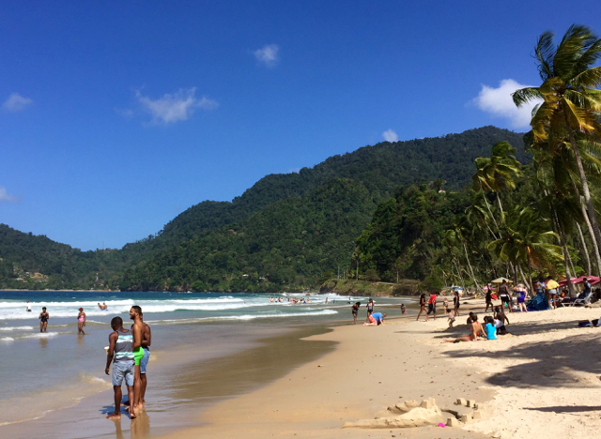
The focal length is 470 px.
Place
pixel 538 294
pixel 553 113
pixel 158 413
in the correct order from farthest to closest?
pixel 538 294, pixel 553 113, pixel 158 413

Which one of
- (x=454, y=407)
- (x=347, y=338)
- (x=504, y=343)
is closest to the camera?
(x=454, y=407)

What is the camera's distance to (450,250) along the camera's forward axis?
6112cm

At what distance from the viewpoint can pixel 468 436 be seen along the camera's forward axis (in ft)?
16.5

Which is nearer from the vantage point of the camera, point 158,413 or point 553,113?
point 158,413

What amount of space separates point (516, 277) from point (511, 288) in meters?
9.07

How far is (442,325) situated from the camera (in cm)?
1981

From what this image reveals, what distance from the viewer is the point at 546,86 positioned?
1485 centimetres

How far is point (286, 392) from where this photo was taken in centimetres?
888

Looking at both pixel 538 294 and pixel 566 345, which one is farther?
pixel 538 294

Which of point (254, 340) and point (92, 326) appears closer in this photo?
point (254, 340)

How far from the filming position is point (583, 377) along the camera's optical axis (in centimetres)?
731

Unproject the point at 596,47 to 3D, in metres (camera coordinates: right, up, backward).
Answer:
(9.33, 5.42, -14.77)

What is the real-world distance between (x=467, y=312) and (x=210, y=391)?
23479 mm

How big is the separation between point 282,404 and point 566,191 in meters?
17.5

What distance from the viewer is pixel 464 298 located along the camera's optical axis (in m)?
51.7

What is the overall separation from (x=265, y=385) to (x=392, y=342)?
685 cm

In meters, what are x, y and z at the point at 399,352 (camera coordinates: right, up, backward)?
(2.75, -3.69, -13.02)

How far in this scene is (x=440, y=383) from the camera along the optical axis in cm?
813

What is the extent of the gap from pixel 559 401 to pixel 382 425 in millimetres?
2388

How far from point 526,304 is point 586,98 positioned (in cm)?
1260

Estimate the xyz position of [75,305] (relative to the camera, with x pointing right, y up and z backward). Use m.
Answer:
(-26.64, -10.18, -55.59)

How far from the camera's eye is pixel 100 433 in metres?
6.46
